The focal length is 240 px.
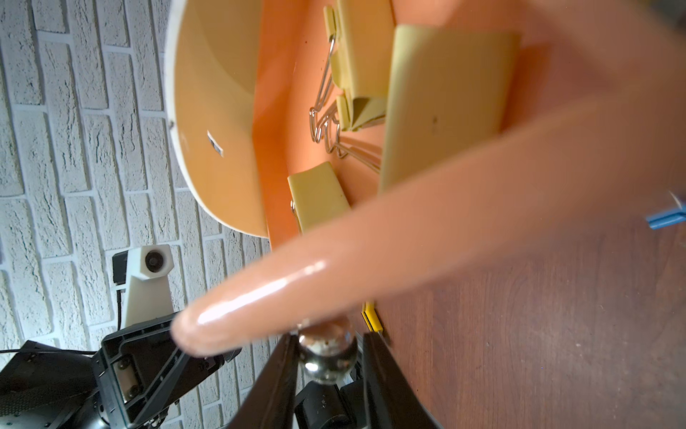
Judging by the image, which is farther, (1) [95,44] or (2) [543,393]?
(1) [95,44]

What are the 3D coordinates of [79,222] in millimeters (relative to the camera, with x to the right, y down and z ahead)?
(-506, 23, 481)

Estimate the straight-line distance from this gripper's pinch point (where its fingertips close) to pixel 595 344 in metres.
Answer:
0.21

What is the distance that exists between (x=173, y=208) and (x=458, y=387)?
609mm

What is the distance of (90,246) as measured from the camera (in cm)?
49.1

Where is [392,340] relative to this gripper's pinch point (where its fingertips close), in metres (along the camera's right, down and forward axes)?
(0.098, 0.145, 0.296)

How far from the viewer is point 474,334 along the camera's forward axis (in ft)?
0.85

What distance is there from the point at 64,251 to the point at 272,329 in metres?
0.65

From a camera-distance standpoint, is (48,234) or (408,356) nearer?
(408,356)

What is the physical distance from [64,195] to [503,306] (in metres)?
0.73

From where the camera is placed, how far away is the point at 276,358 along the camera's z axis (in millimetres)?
76

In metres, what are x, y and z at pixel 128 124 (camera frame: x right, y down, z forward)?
(-0.426, -0.167, 0.502)

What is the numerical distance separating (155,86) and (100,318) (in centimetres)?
47.4

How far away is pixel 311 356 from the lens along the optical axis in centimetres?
8.1

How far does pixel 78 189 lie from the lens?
0.48 m

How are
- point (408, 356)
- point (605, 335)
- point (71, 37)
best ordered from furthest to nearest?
point (71, 37) → point (408, 356) → point (605, 335)

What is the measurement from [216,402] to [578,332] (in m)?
0.75

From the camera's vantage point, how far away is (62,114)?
457mm

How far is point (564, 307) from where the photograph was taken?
7.37 inches

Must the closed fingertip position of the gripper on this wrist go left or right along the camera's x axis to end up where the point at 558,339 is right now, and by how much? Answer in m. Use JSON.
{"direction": "right", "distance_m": 0.181}

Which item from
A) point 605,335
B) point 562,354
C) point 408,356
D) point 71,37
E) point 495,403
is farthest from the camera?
point 71,37

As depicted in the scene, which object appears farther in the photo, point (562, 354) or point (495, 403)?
point (495, 403)

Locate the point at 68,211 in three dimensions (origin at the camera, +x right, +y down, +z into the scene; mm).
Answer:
(-519, 2, 472)

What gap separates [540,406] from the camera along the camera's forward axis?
208 millimetres

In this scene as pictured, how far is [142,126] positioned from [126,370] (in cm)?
49.4

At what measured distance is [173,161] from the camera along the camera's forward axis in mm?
541

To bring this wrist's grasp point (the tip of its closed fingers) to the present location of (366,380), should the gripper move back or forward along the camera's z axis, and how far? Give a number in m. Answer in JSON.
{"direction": "back", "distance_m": 0.018}
